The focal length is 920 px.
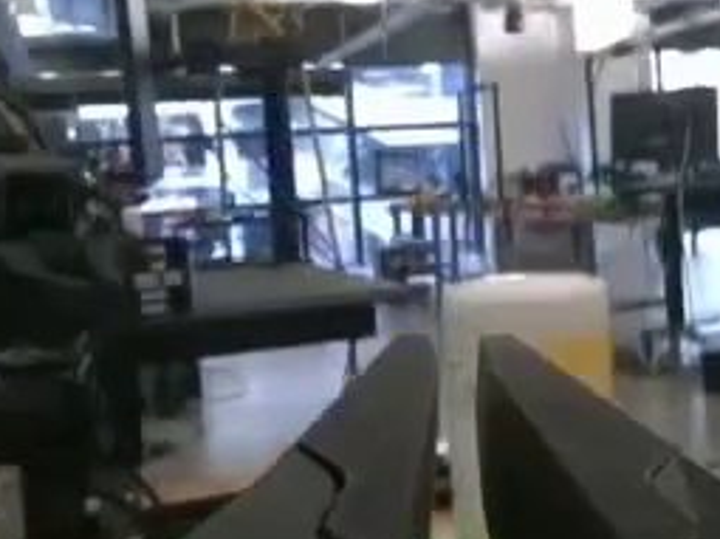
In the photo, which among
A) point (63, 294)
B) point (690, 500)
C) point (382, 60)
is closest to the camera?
point (690, 500)

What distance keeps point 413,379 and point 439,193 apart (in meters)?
4.658

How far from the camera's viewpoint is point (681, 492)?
0.068 metres

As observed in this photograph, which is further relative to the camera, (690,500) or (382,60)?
(382,60)

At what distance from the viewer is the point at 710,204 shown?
444.8cm

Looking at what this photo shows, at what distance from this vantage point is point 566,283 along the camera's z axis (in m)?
0.572

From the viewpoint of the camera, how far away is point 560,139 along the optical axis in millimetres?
4700

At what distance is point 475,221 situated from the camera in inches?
185.26

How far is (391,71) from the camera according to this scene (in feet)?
15.487

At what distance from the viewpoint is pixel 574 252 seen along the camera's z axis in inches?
183.79

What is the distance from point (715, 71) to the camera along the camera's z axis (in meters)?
4.598

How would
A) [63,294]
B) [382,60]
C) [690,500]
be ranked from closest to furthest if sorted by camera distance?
[690,500]
[63,294]
[382,60]

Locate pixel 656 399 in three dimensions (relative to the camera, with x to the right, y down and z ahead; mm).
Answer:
(1264, 548, 3912)

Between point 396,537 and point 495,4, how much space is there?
16.081ft

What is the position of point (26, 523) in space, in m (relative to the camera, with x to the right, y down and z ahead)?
(-0.254, 0.193, 0.717)

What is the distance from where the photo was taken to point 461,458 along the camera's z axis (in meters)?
0.587

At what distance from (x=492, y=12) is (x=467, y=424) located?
14.492 ft

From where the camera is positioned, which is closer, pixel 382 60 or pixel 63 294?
pixel 63 294

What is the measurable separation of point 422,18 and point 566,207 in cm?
123.3

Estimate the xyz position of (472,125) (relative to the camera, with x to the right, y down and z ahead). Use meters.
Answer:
(0.587, -0.750, 4.713)

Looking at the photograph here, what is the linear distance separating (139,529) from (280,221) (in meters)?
0.859

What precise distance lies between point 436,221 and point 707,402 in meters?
1.598
